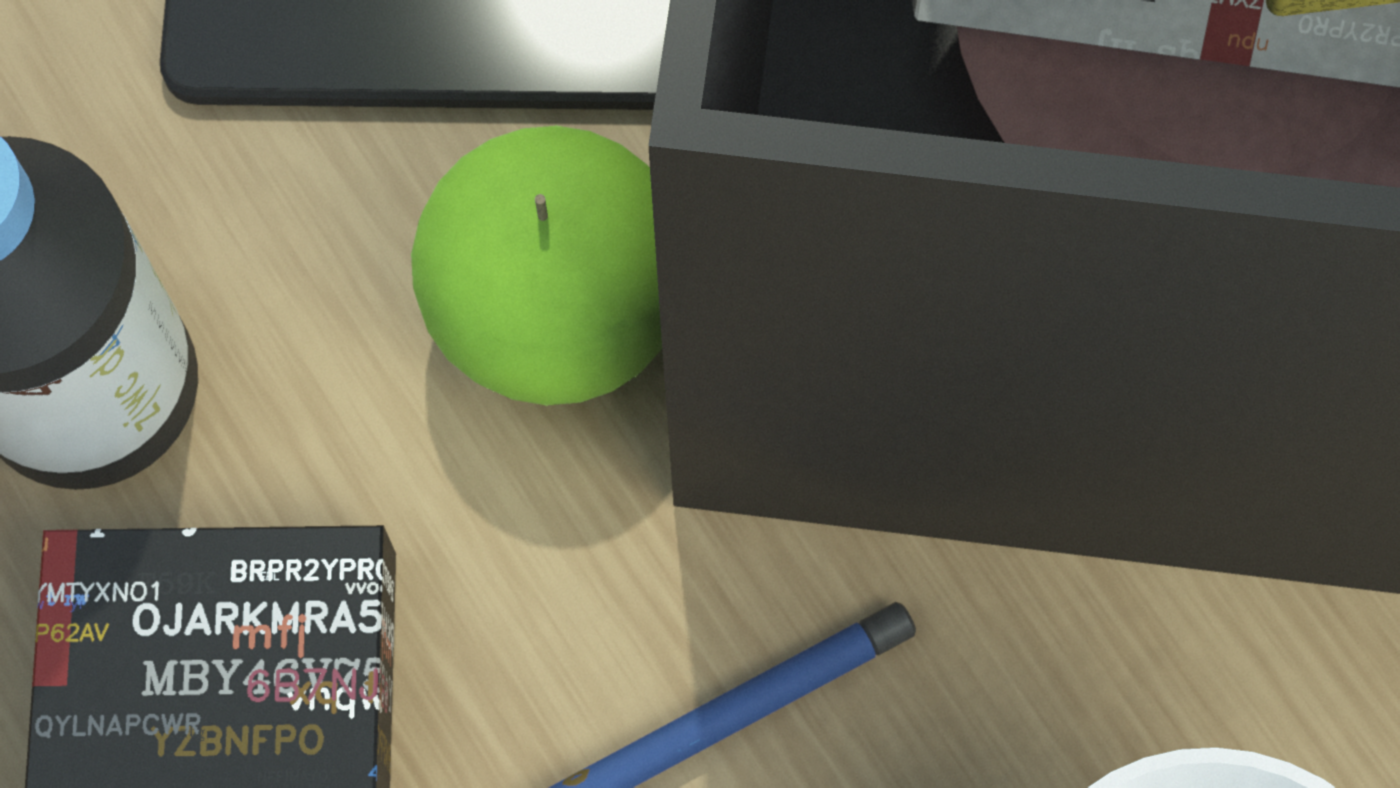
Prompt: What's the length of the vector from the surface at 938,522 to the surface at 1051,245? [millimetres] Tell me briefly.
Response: Best guess: 183 millimeters.

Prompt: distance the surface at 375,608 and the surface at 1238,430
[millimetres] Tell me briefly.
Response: Around 210 millimeters.

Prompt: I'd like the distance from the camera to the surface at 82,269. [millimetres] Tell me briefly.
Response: Roughly 589 millimeters from the viewpoint.

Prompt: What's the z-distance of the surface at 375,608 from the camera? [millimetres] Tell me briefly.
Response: Around 635 millimeters.

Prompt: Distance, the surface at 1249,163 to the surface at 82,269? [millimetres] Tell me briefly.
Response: ~300 millimeters

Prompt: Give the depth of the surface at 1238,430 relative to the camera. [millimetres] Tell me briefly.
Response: 561 millimeters or so.

